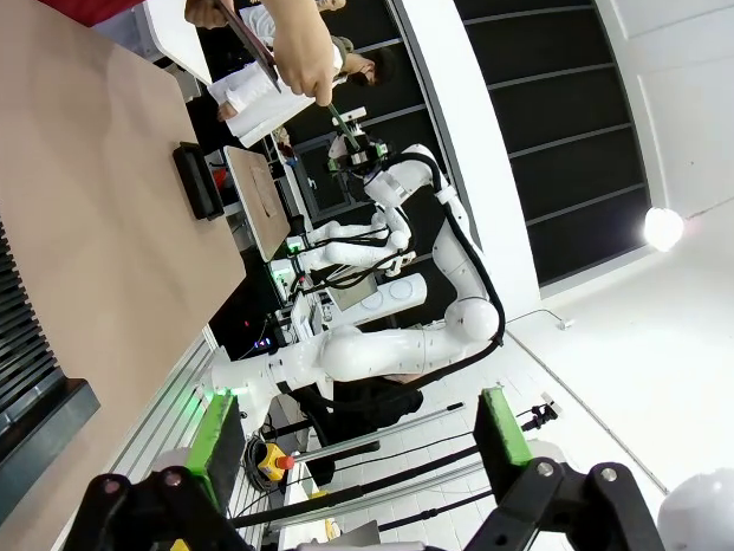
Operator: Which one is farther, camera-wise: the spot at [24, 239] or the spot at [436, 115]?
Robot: the spot at [436, 115]
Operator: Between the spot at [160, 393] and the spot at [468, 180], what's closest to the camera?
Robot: the spot at [160, 393]
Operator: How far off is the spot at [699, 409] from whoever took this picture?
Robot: 8.5 ft
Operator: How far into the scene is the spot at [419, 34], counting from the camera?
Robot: 14.0 ft
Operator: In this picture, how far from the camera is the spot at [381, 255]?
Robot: 7.7 ft
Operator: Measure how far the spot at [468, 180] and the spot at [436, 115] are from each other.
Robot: 2.8 ft
